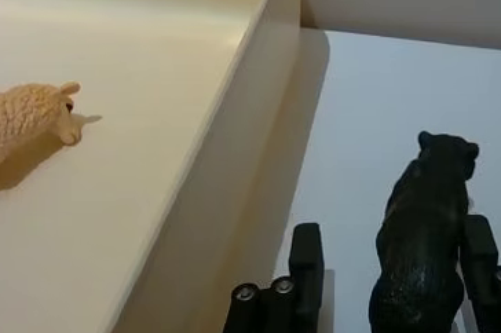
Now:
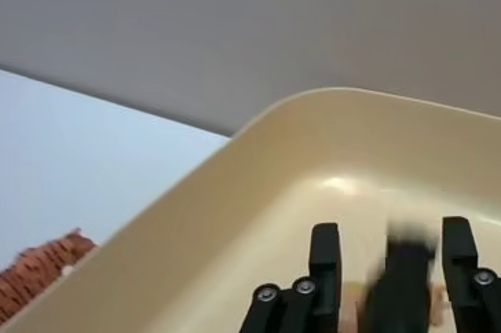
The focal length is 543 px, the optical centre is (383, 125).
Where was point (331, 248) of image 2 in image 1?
on the gripper
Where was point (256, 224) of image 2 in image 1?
out of view
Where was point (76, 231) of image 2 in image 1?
out of view
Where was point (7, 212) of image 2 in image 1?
out of view
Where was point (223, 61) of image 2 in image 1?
out of view
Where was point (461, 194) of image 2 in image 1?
out of view
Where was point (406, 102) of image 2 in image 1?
out of view
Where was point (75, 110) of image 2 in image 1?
out of view
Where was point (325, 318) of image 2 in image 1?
on the gripper
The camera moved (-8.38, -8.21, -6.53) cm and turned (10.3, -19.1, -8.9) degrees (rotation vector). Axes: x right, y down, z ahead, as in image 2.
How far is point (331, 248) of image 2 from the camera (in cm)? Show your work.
Same point in image 1: it moves with the camera, so can't triangulate
Estimated depth ≈ 16.0 cm
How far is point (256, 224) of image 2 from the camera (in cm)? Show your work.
Same point in image 1: out of view, so can't triangulate
Estimated depth ≈ 38.9 cm
